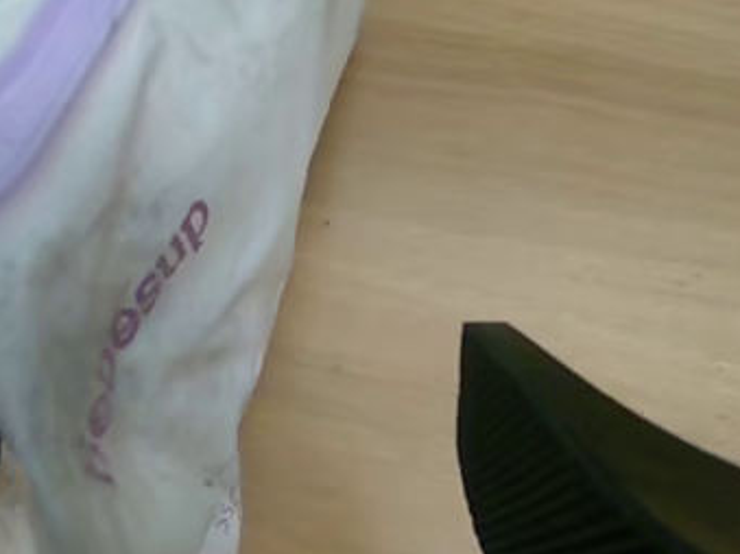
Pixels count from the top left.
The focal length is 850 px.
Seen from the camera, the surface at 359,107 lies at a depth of 9.0 inches.
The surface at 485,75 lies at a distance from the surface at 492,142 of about 0.9 inches.
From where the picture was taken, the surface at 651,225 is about 8.7 inches away.
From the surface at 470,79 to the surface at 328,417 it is 4.1 inches.
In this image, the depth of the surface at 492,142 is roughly 9.0 inches.
